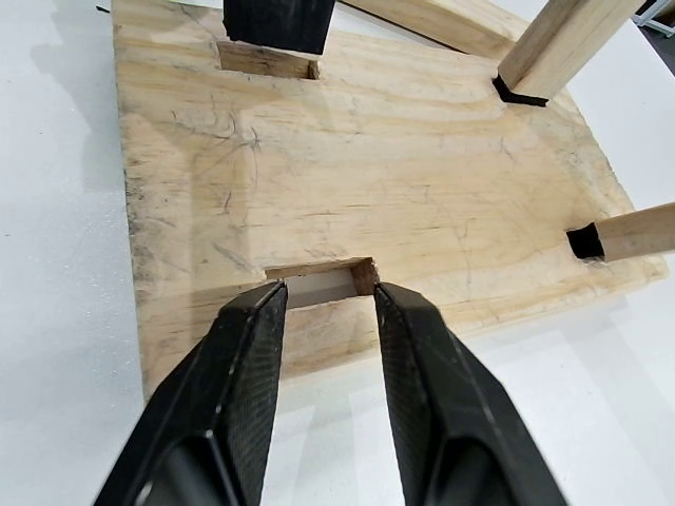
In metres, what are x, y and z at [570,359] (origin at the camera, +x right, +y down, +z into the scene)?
(0.110, 0.040, 0.150)

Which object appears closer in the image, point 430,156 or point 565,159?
point 430,156

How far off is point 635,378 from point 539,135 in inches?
5.33

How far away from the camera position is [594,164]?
7.31 inches

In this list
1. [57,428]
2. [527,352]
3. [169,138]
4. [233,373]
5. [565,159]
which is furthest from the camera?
[565,159]

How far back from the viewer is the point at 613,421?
144 millimetres

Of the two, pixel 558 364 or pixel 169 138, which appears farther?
pixel 558 364

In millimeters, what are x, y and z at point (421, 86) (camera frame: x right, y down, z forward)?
(45, -94, 162)

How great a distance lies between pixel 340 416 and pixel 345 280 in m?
0.05

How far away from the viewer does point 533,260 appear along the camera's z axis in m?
0.14

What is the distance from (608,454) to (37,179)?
0.25 metres

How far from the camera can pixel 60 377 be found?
9.2 cm

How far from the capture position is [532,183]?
16.2 cm

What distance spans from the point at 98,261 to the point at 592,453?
205 millimetres

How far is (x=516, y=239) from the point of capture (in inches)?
5.71

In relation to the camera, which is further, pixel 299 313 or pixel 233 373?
pixel 299 313

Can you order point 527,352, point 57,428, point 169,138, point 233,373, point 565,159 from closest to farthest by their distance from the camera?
point 233,373, point 57,428, point 169,138, point 527,352, point 565,159

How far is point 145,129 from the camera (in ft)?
0.36

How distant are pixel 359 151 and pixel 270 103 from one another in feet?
0.13

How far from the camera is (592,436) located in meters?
0.14

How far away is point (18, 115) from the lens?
0.11 metres

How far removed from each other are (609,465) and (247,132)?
20.4 cm

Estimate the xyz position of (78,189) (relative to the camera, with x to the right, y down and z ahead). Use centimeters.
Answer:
(-8.5, -2.8, 10.7)
